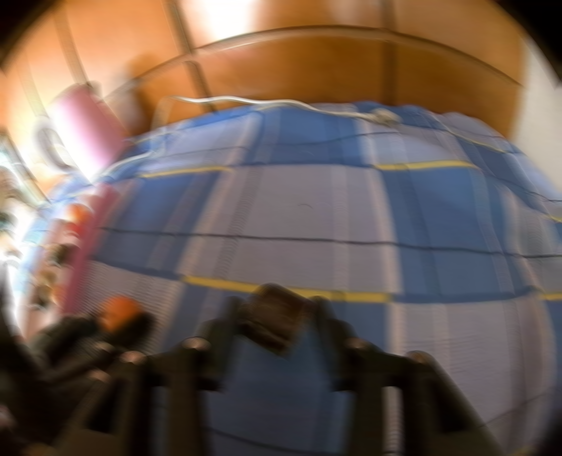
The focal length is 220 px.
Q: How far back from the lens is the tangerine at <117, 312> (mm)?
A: 121mm.
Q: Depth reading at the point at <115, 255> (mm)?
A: 200mm.
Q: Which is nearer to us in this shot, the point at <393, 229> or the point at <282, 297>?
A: The point at <282, 297>.
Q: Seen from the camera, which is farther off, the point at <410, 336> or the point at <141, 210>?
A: The point at <141, 210>.
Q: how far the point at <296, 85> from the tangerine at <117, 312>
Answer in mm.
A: 443mm.
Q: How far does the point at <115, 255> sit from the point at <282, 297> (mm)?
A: 213mm.
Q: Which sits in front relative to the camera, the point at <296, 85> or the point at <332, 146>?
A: The point at <332, 146>.
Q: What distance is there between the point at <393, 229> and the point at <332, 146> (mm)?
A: 139mm.
